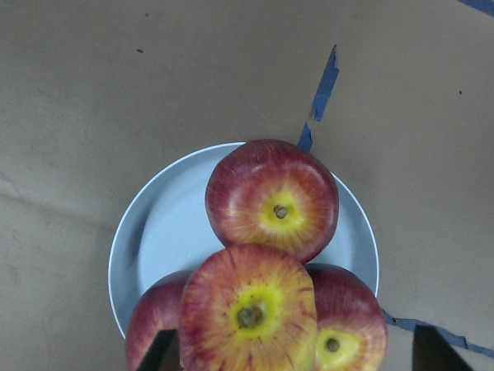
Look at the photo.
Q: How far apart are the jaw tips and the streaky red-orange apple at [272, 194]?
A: 7.3 cm.
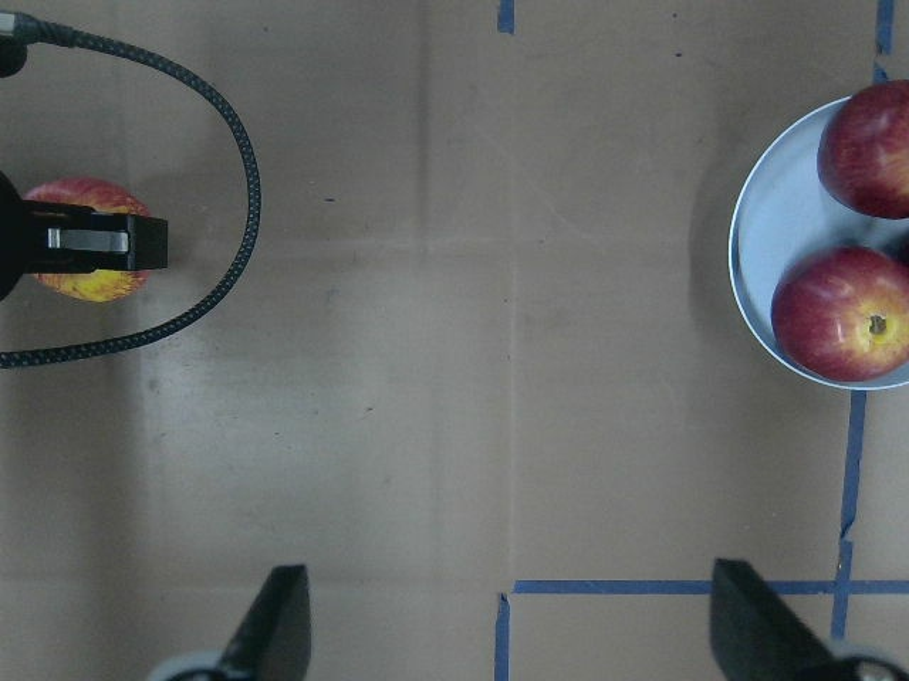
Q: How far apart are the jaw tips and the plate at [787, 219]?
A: 35.4 cm.
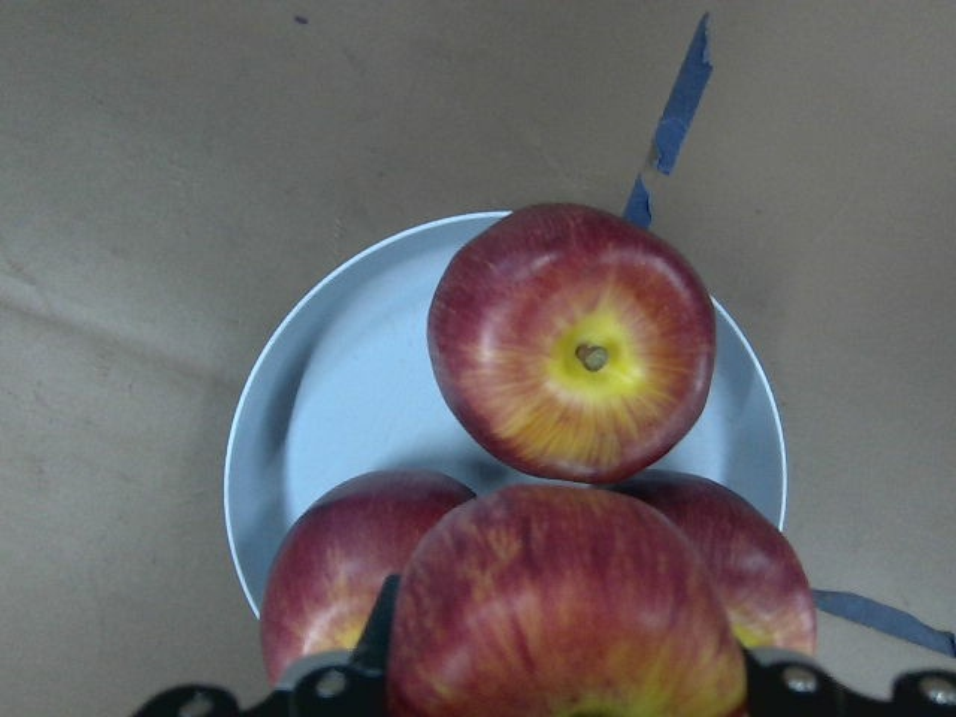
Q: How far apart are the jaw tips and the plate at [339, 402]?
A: 10.5 cm.
